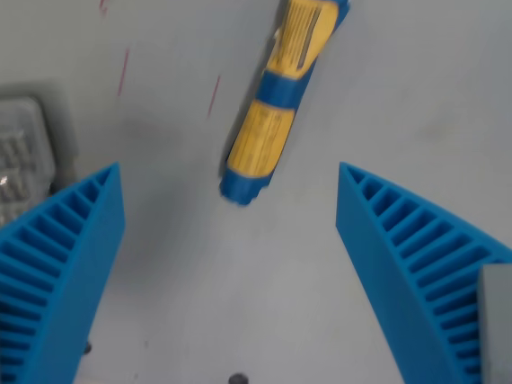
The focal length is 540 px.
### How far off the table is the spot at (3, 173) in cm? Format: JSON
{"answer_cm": 1.8}

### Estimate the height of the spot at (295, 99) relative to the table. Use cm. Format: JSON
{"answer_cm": 2.9}

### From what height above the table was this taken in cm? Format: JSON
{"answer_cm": 37.2}

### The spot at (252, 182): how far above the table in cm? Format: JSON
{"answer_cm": 3.4}

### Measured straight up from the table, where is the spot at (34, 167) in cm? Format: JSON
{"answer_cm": 1.7}

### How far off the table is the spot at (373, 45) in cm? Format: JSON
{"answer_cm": 0.0}

